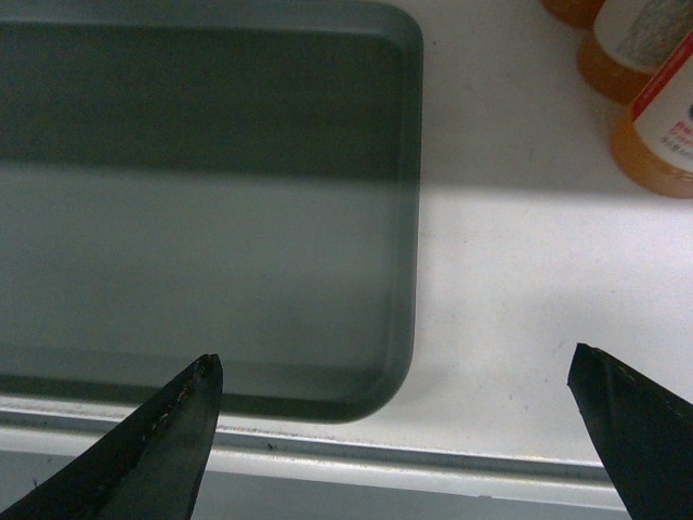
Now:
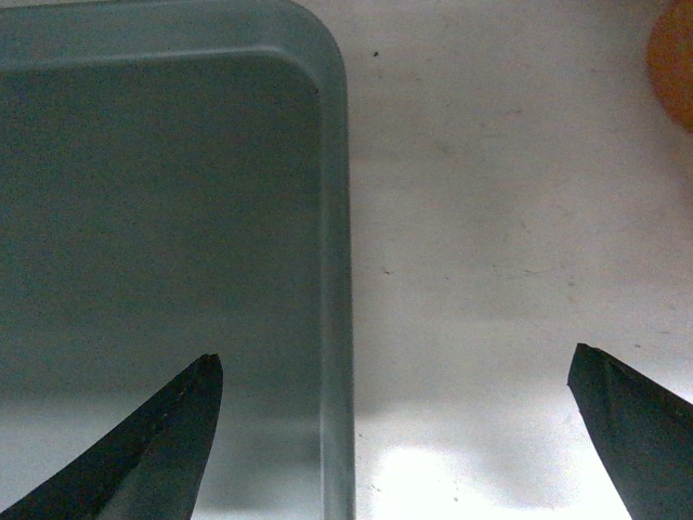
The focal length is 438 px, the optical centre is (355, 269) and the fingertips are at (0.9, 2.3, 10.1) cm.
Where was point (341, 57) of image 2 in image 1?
[422, 38]
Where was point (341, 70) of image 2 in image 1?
[421, 45]
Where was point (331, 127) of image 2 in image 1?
[411, 77]
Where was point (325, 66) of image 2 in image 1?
[410, 42]
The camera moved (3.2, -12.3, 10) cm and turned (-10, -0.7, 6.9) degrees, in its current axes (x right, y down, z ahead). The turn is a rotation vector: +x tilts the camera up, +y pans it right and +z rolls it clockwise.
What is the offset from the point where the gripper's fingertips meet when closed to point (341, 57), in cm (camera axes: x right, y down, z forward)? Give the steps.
In image 1: (422, 38)
Lens distortion: small
Without the rotation = (422, 38) rotated by (10, 0.7, -6.9) degrees = (399, -79)
Disparity in y = -79 − 57 = -136 px
Pixels from centre = -79 − 269 = -348 px
Depth = (focal length × move down − pixels from centre × move ahead) / disparity = (438 × (-12.3) − (-348) × 10) / (-136) = (-5387.4 − (-3480)) / (-136) = -1907.4 / (-136) = 14.0 cm
Right of the camera = (x − centre x) × depth / focal length = (341 − 355) × 14.0 / 438 = -0.4 cm
Down from the camera = (y − centre y) × depth / focal length = (57 − 269) × 14.0 / 438 = -6.8 cm
Offset = (right, down, depth) − fingertips = (-0.4, -6.8, 14.0) − (0.9, 2.3, 10.1) = (-1.3, -9.1, 3.9) cm
Between the fingers? no
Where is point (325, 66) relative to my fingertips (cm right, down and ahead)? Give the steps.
In image 1: (410, 42)
Lens distortion: small
Without the rotation = (410, 42) rotated by (10, 0.7, -6.9) degrees = (386, -72)
Disparity in y = -72 − 66 = -138 px
Pixels from centre = -72 − 269 = -341 px
Depth = (focal length × move down − pixels from centre × move ahead) / disparity = (438 × (-12.3) − (-341) × 10) / (-138) = (-5387.4 − (-3410)) / (-138) = -1977.4 / (-138) = 14.3 cm
Right of the camera = (x − centre x) × depth / focal length = (325 − 355) × 14.3 / 438 = -1.0 cm
Down from the camera = (y − centre y) × depth / focal length = (66 − 269) × 14.3 / 438 = -6.6 cm
Offset = (right, down, depth) − fingertips = (-1.0, -6.6, 14.3) − (0.9, 2.3, 10.1) = (-1.9, -8.9, 4.2) cm
Between the fingers? no
